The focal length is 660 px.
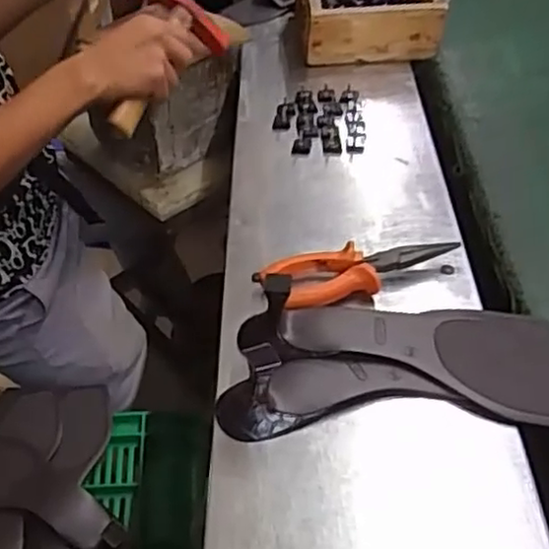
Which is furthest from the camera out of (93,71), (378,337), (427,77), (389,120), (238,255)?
(427,77)

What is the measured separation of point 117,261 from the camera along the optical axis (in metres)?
1.25

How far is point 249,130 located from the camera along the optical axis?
76.1 centimetres

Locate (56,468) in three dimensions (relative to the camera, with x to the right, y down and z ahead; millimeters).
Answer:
(-222, 198, 631)

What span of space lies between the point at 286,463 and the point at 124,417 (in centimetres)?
32.8

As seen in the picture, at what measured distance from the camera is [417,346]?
1.647 feet

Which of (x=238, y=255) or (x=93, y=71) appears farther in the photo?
(x=93, y=71)

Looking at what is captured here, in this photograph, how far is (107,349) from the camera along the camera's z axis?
2.731ft

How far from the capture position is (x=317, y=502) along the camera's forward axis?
1.370 ft

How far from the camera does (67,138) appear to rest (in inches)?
38.64

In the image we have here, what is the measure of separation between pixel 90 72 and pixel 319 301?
13.50 inches

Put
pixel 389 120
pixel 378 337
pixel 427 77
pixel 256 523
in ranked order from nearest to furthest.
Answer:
pixel 256 523
pixel 378 337
pixel 389 120
pixel 427 77

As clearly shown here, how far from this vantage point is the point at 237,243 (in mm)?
596

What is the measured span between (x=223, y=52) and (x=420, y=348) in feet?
1.55

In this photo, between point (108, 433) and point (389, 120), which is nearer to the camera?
point (108, 433)

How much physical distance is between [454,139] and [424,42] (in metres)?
0.14

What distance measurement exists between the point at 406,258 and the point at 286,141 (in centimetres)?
22.5

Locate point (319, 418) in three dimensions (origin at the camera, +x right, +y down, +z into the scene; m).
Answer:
(0.027, 0.100, 0.466)

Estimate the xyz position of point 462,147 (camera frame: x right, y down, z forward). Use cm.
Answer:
(18.3, -12.8, 75.7)

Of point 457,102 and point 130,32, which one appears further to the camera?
point 457,102

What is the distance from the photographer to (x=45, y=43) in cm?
91.4

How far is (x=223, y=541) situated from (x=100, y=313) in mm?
486

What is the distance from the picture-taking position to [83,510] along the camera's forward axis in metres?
0.60
